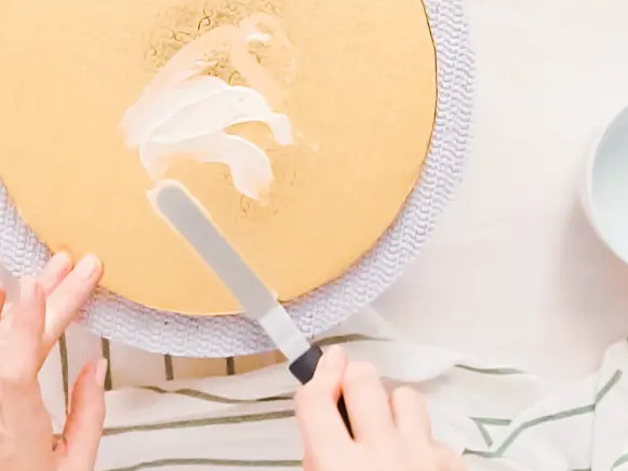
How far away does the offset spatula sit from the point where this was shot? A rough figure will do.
Roughly 0.73m
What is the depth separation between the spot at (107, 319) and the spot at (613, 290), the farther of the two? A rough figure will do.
Roughly 0.15m
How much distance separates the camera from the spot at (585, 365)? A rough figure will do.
Roughly 0.92m
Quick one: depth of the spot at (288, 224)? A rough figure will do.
Roughly 0.77m
